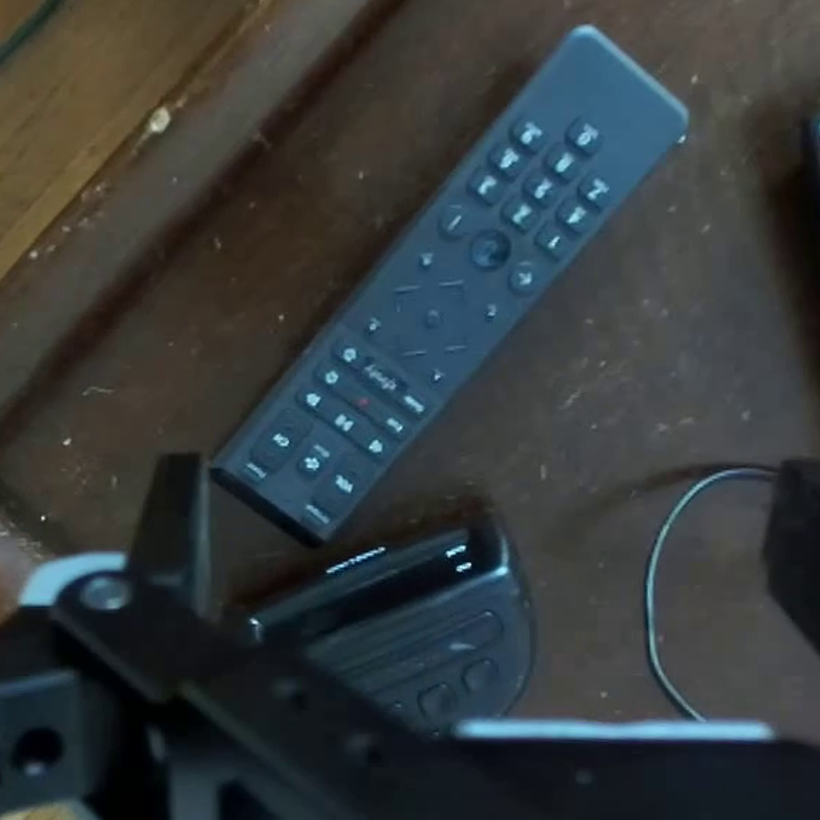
> longest dimension the black remote seen at [585, 131]
Give it in millimeters.
175 mm
> Determine whether the black remote seen at [585, 131] is narrower than 90 mm.
Yes
> The black remote seen at [585, 131] — depth? Give it in millimeters.
304 mm
